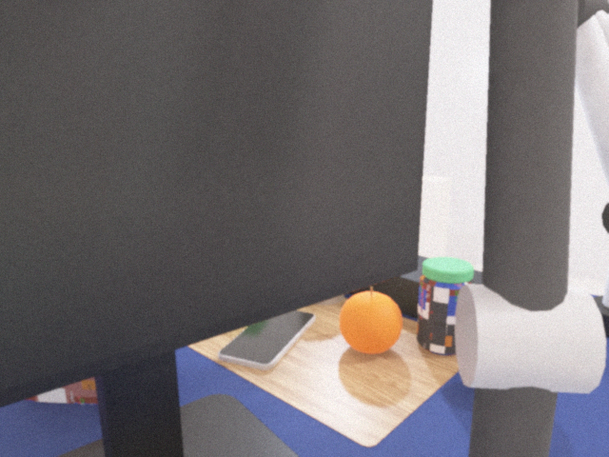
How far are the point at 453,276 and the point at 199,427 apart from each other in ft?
1.04

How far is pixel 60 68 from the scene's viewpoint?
0.28 metres

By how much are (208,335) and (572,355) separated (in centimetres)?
25.0

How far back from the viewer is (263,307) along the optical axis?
1.335 feet

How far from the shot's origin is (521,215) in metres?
0.28

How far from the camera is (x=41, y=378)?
0.31m

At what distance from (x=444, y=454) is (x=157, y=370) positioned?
25.9cm

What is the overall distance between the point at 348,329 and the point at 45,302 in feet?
1.16

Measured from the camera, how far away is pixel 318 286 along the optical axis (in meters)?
0.44

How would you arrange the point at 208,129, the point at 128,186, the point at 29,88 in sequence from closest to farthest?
the point at 29,88 → the point at 128,186 → the point at 208,129

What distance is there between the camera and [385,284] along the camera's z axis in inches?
28.30

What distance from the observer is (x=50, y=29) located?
0.27 meters

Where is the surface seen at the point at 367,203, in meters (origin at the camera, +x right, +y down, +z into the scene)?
(0.060, -0.024, 0.460)

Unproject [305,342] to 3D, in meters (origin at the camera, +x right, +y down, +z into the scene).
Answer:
(0.002, 0.146, 0.623)

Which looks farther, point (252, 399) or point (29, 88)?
point (252, 399)

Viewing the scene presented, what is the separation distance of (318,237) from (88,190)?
0.20 meters

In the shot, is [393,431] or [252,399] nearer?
[393,431]

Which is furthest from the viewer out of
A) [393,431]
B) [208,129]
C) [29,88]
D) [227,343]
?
[227,343]

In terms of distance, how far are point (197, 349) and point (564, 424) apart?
0.41 meters

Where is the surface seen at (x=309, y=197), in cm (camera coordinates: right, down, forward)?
(0.4, -2.6, 41.4)

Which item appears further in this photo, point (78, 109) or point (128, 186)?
point (128, 186)

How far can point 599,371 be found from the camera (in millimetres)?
274

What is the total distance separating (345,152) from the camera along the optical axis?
430mm
